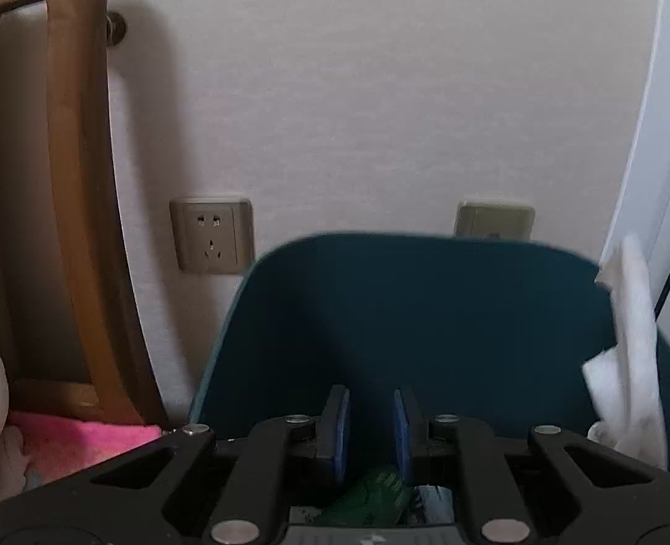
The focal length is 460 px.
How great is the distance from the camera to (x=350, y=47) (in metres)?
0.366

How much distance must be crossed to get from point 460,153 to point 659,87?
0.736 ft

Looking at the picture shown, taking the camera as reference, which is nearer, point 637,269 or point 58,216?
point 637,269

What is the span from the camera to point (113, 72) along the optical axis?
37.0cm

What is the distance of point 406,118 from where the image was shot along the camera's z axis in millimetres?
401

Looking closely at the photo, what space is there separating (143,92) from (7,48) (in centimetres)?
14.8

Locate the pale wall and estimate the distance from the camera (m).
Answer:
(376, 60), 0.372 m

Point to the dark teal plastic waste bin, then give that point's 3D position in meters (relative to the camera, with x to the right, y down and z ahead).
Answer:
(438, 331), at (0.069, 0.040, 0.303)

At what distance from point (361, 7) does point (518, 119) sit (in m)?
0.180

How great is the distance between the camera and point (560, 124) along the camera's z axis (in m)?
0.396

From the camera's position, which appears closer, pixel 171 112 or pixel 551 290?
pixel 551 290

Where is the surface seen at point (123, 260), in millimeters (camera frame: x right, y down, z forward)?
(-193, -12, 390)

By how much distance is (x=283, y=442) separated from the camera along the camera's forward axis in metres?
0.087

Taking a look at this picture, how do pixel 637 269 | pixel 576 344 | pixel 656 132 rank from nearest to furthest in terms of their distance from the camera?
pixel 637 269 → pixel 576 344 → pixel 656 132

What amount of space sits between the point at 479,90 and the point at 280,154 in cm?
19.4

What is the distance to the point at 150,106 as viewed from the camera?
391 millimetres

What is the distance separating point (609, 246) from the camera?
465mm

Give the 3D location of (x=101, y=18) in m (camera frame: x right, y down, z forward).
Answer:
(-0.193, -0.205, 0.297)

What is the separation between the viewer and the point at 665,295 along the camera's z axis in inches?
17.01
